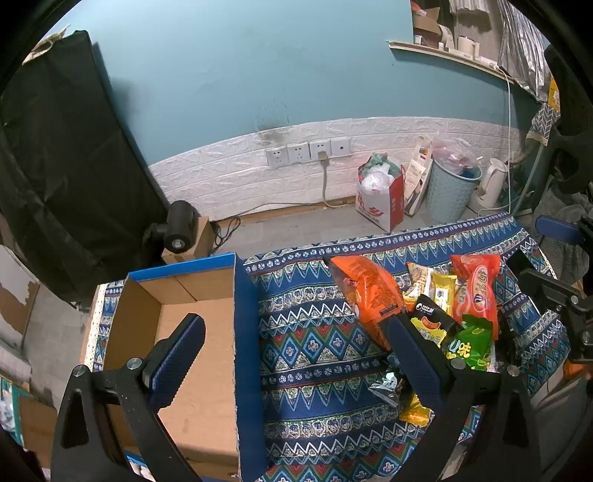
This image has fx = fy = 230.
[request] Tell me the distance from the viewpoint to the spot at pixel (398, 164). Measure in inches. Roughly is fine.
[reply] 30
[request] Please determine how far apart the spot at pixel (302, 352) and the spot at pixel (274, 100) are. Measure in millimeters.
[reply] 761
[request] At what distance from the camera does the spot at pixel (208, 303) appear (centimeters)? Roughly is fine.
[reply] 40
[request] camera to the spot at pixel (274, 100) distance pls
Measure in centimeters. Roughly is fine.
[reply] 67
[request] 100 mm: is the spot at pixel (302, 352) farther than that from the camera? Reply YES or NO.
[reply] YES
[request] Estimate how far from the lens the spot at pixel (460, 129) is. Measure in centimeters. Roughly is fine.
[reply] 73
